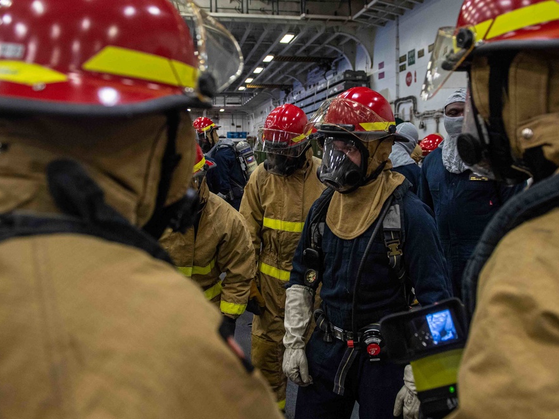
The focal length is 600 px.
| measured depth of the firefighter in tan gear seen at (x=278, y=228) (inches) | 103 |
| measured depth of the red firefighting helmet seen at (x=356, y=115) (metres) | 1.99 |
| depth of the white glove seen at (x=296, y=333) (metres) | 1.94 |
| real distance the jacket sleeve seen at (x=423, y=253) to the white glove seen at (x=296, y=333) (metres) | 0.50 |
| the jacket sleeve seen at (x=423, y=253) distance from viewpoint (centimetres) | 174 |
